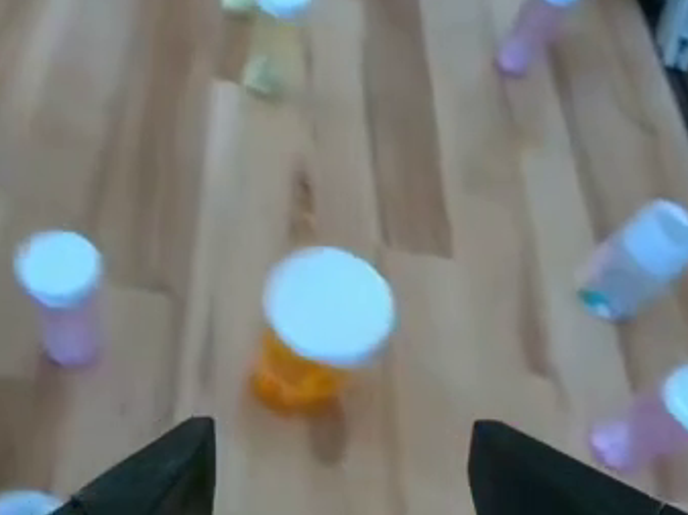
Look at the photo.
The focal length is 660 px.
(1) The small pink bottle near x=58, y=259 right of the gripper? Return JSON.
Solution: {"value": false}
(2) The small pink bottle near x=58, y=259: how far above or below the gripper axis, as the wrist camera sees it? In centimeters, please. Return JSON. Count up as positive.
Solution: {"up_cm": 0.4}
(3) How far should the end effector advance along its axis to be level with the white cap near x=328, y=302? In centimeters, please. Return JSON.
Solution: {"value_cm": 12.7}
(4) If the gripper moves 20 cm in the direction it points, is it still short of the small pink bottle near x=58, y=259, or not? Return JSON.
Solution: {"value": false}
